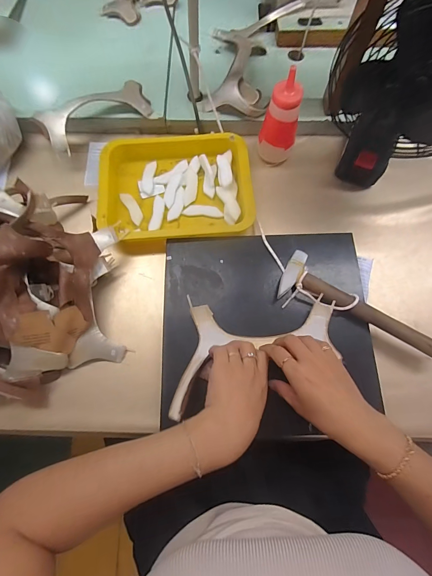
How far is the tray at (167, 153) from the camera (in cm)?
51.7
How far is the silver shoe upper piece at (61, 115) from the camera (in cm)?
52.7
